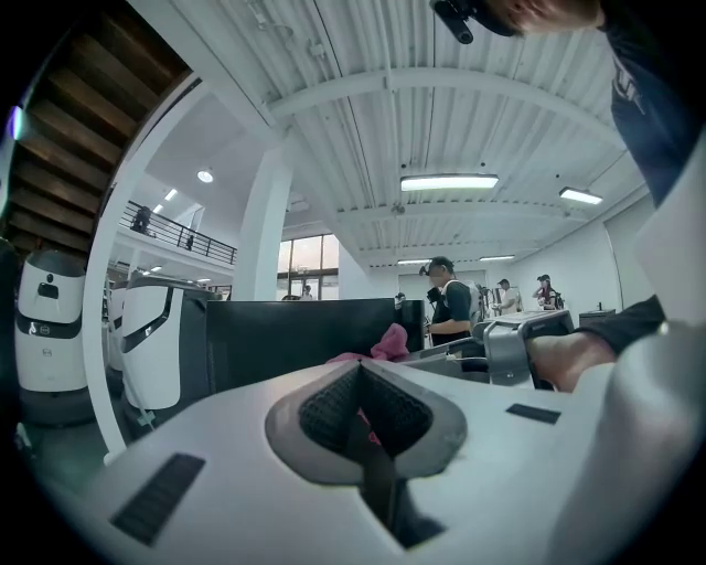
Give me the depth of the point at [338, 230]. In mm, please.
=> About 3088 millimeters
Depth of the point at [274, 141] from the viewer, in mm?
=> About 1206 millimeters
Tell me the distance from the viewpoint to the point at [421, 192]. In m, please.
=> About 2.354 meters
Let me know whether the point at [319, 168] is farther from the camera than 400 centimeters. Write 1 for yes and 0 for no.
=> 0
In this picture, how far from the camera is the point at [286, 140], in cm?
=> About 126.7 centimeters
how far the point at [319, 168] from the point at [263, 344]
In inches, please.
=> About 91.0 inches
